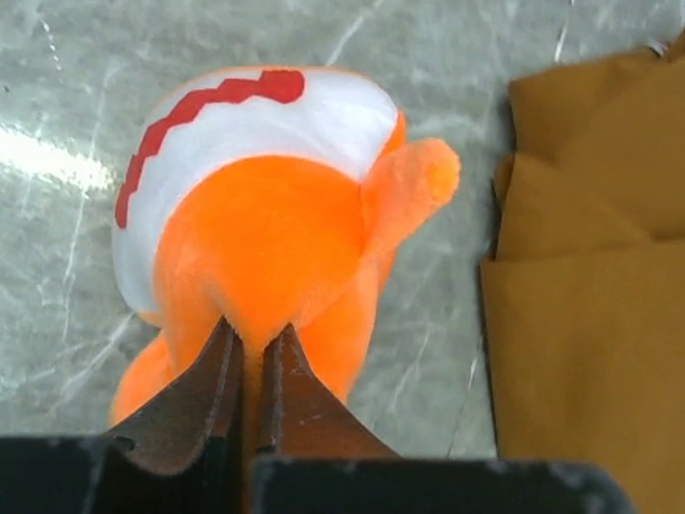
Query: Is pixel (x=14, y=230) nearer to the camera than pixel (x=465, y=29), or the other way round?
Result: Pixel (x=14, y=230).
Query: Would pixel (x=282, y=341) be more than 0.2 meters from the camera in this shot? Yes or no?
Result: No.
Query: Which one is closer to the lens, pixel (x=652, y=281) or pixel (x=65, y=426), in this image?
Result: Pixel (x=65, y=426).
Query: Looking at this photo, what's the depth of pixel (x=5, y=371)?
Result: About 0.245 meters.
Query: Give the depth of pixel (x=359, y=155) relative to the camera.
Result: About 0.182 meters.
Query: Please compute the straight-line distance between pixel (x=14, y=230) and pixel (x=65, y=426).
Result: About 0.086 meters.
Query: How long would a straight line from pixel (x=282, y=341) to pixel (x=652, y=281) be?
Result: About 0.242 meters.
